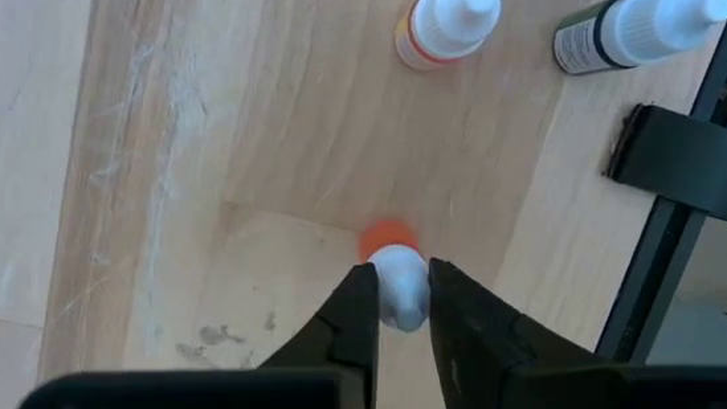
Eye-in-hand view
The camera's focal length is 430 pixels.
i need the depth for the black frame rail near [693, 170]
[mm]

126

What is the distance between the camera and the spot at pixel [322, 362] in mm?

60

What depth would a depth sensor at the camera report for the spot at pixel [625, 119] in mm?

130

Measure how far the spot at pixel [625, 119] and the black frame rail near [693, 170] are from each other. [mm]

24

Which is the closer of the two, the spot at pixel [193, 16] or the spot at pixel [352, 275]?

spot at pixel [352, 275]

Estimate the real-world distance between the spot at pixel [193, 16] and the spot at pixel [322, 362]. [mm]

104

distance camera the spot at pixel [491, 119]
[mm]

129

